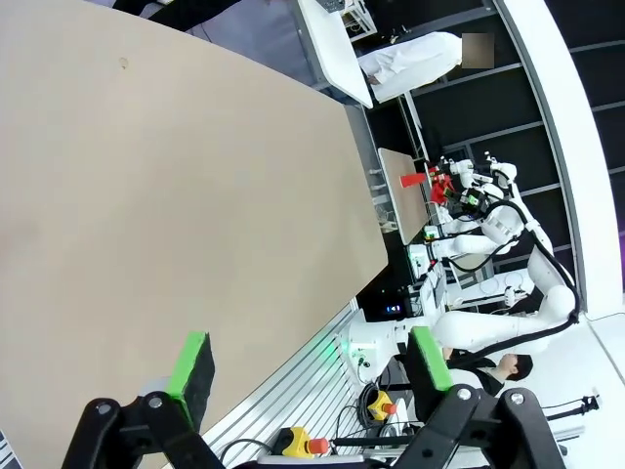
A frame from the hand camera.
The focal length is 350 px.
Is the beige table at (x=176, y=195) more than 18 cm from where the picture was taken?
=> yes
Figure out whether the spot at pixel (x=339, y=90) or the emergency-stop box at (x=298, y=444) is nearer the camera.
=> the emergency-stop box at (x=298, y=444)
Please determine whether the spot at pixel (x=354, y=348) is closer to the camera than the spot at pixel (x=270, y=21).
=> yes
Along the viewing direction, how far away is the spot at pixel (x=41, y=29) (centimetres)? A rough figure will do.
=> 27 cm
the camera and the spot at pixel (x=301, y=266) more than 120 cm apart?
=> no
the spot at pixel (x=387, y=224) further from lens than the spot at pixel (x=597, y=136)
=> no
What's the length of the vector from the emergency-stop box at (x=298, y=444) to the beige table at (x=176, y=195) (centimetres)? A rough figure will do.
=> 55 cm
What is the Euclidean distance between the spot at pixel (x=301, y=266) and the spot at pixel (x=41, y=29) (centimetres)? A rough figure will do.
=> 59 cm
